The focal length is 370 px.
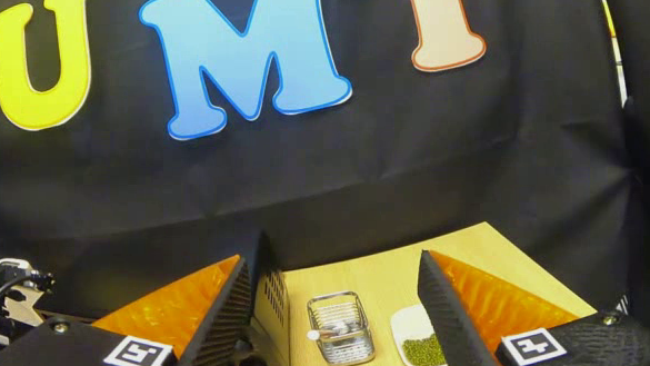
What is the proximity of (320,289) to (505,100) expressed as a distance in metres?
0.552

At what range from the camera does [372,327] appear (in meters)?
0.511

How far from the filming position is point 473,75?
629 mm

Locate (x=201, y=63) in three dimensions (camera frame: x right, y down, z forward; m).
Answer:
(-0.215, -0.224, 0.556)

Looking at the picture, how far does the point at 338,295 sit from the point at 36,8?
2.664ft

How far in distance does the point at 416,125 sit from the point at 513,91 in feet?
0.785

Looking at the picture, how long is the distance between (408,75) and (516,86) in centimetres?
25.0

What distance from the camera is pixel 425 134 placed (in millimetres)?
652

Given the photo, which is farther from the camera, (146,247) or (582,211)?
(582,211)

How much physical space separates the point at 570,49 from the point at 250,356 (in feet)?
2.794

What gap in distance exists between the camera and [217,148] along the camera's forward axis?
609 millimetres

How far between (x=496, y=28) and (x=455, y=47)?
0.377 feet

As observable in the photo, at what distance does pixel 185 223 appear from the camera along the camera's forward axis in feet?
2.112

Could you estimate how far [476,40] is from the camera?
1.995 feet

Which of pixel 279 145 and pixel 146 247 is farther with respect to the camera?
pixel 279 145

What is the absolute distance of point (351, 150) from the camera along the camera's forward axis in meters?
0.645

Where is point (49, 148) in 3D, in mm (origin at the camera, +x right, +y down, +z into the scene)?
(-544, -43, 552)

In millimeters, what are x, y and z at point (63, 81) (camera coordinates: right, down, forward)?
(-492, -184, 512)

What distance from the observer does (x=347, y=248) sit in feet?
2.313

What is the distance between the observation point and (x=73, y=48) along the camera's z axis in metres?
0.495
